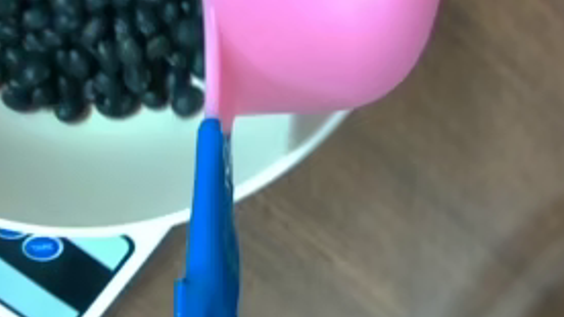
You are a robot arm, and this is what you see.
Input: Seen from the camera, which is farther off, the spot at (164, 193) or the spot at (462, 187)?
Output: The spot at (462, 187).
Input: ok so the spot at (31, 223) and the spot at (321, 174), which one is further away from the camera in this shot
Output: The spot at (321, 174).
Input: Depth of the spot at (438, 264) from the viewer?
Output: 29.0 centimetres.
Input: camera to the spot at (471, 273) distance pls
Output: 29.2 centimetres.
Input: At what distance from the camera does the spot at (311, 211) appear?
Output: 27.8 centimetres.
